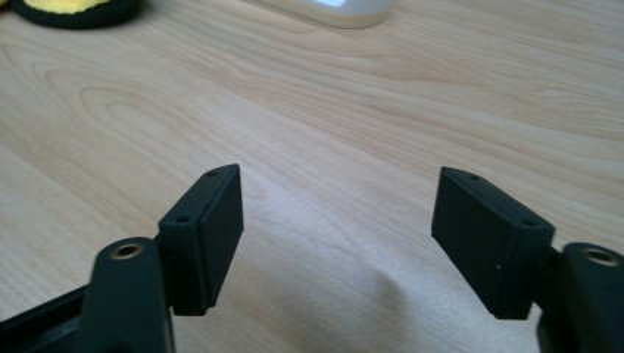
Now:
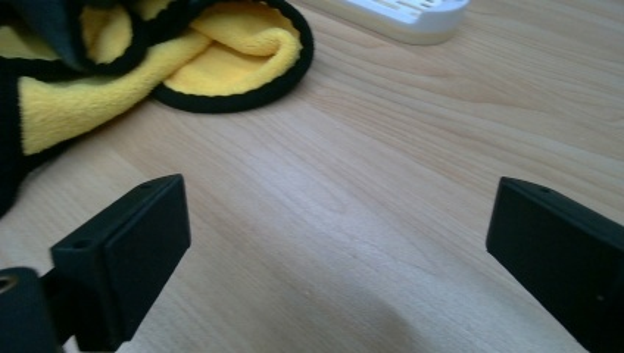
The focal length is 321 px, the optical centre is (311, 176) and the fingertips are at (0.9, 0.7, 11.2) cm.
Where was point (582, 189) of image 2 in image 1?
[509, 157]
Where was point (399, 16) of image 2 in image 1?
[327, 1]
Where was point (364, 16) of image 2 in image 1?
[294, 3]
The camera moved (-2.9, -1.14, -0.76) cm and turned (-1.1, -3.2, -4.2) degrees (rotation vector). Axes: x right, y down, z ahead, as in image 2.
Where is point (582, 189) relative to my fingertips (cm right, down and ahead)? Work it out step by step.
In image 1: (509, 157)
Lens distortion: small
Without the rotation = (509, 157) rotated by (1.1, 3.2, 4.2) degrees = (536, 166)
Shift in x = 536 - 582 = -46 px
Pixels from centre = 536 - 311 = 225 px
Depth = (focal length · move right - pixels from centre · move ahead) / shift = (321 · (-2.9) - 225 · (-0.76)) / (-46) = (-930.9 - (-171)) / (-46) = -759.9 / (-46) = 16.5 cm
Right of the camera ≈ 14.1 cm
Down from the camera ≈ 0.7 cm
Offset = (right, down, depth) - fingertips = (14.1, 0.7, 16.5) - (0.9, 0.7, 11.2) = (13.2, 0.0, 5.3) cm
Between the fingers? no
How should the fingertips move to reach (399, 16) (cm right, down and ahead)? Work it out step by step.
In image 1: (327, 1)
Lens distortion: small
Without the rotation = (327, 1) rotated by (1.1, 3.2, 4.2) degrees = (359, -6)
Shift in x = 359 - 399 = -40 px
Pixels from centre = 359 - 311 = 48 px
Depth = (focal length · move right - pixels from centre · move ahead) / shift = (321 · (-2.9) - 48 · (-0.76)) / (-40) = (-930.9 - (-36.48)) / (-40) = -894.42 / (-40) = 22.4 cm
Right of the camera = (x - centre x) · depth / focal length = (399 - 311) · 22.4 / 321 = 6.1 cm
Down from the camera = (y - centre y) · depth / focal length = (16 - 176) · 22.4 / 321 = -11.2 cm
Offset = (right, down, depth) - fingertips = (6.1, -11.2, 22.4) - (0.9, 0.7, 11.2) = (5.2, -11.9, 11.2) cm
Between the fingers? no
